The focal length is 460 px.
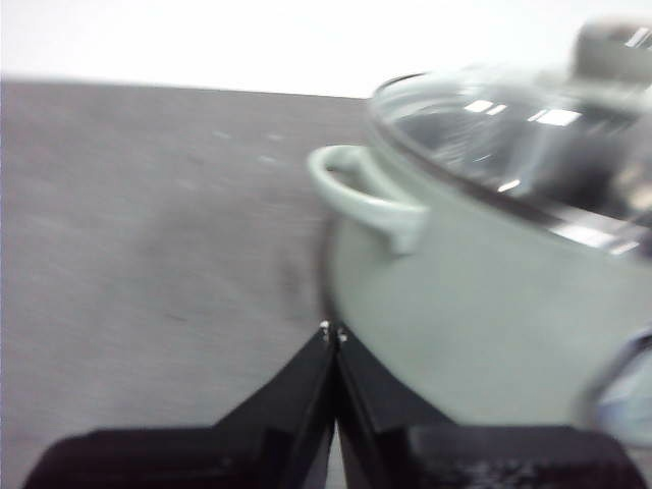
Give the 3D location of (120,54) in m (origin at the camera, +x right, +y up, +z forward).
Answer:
(-0.298, 0.267, 0.651)

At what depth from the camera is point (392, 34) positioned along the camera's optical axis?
28.65 inches

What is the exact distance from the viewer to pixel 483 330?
203 millimetres

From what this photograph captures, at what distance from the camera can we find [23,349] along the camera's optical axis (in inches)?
10.12

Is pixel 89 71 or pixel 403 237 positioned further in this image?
pixel 89 71

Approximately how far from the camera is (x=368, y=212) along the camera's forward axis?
0.204m

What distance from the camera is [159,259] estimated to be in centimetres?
34.1

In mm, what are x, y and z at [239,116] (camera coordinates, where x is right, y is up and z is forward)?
(-125, 172, 619)

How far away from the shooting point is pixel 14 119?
51.2 cm

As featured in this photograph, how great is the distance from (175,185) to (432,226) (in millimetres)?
303

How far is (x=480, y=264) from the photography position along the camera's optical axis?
0.637 feet

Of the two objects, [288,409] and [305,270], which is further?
[305,270]

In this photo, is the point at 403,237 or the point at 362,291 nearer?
the point at 403,237

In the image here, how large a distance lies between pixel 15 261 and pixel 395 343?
26.3cm

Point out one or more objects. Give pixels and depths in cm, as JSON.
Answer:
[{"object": "side handle", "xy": [367, 199], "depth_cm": 20.5}]

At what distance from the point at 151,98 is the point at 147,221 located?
0.324 m

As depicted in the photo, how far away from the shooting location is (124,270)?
32.4 cm

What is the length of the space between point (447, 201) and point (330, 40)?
597 mm
